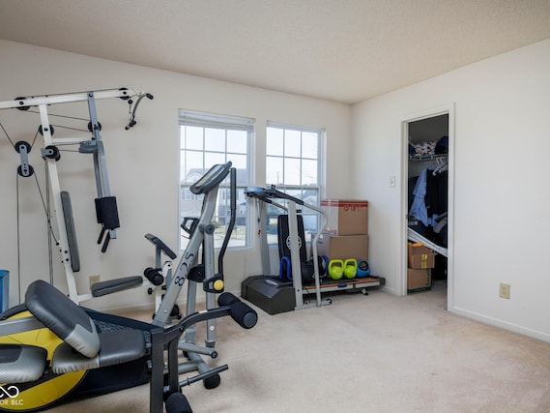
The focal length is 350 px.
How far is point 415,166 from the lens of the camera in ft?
16.3

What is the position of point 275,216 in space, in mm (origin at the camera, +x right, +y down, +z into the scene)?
(15, 118, 4323)

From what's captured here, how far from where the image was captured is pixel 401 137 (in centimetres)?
403

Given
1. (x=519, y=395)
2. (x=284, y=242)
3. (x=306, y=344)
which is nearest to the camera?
(x=519, y=395)

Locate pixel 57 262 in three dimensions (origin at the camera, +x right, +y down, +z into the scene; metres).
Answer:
(-1.90, 0.49, 3.19)

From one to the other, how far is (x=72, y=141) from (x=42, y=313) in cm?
187

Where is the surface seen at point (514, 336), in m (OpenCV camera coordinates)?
(1.97, 1.07, 2.84)

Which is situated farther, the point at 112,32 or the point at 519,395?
the point at 112,32

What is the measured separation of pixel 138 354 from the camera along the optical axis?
4.81 feet

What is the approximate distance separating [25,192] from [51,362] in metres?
2.20

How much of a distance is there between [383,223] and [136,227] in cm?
278

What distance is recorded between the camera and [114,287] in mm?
2369

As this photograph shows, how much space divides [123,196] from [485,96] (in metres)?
3.49

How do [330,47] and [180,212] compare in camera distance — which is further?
[180,212]

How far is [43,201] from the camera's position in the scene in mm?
3106

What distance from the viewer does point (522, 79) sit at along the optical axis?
2.89 meters

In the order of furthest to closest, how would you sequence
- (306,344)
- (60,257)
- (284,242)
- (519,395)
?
(284,242) > (60,257) > (306,344) > (519,395)

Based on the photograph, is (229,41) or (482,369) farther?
(229,41)

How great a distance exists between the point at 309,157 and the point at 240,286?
6.00 ft

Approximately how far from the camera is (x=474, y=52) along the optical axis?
3.01 metres

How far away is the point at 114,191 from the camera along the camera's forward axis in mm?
3373

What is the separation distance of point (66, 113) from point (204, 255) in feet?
6.31

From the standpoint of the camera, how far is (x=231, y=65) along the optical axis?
11.1 feet
